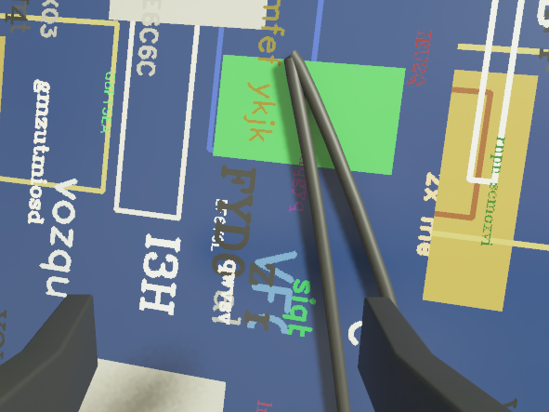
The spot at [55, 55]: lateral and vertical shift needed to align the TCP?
7.3 cm to the left, then 7.2 cm up

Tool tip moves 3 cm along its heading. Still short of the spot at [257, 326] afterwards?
Yes

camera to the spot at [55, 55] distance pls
21.3 cm

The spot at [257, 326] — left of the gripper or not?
No

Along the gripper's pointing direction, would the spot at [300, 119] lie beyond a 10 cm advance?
No

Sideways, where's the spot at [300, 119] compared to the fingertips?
2.7 cm to the right

